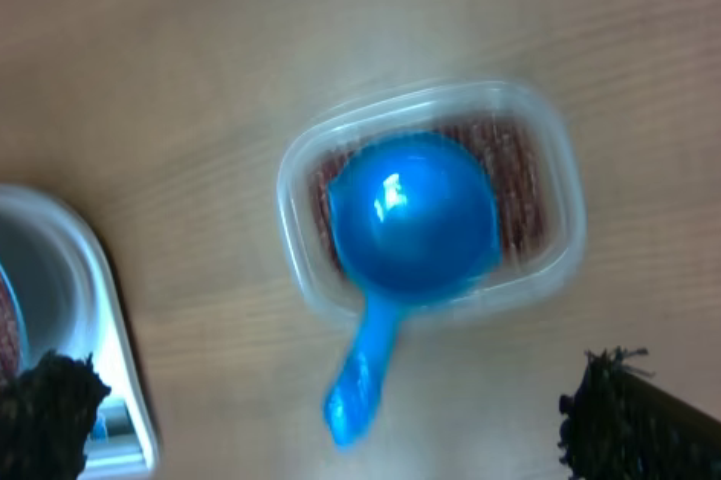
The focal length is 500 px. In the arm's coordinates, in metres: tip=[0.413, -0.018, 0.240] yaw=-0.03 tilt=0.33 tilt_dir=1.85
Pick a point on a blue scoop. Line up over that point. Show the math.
Blue scoop: at (413, 202)
Spot straight below the gripper: (376, 227)
Error right in the picture ~ 0.021 m
Error up in the picture ~ 0.015 m
Picture right, in the arm's axes = (cos(yaw), sin(yaw)) = (cos(-0.03), sin(-0.03)) = (1.000, -0.030)
Picture up, in the arm's axes = (-sin(yaw), cos(yaw)) = (0.030, 1.000)
Move = error right * picture right + error up * picture up = 0.021 * (1.000, -0.030) + 0.015 * (0.030, 1.000) = (0.021, 0.014) m
Target = tip + move = (0.413, -0.018) + (0.021, 0.014) = (0.434, -0.004) m
Length of the move = sqrt(0.021**2 + 0.014**2) = 0.025 m
Lined up before moving (within 0.02 m)? 0.025 >= 0.02, so no
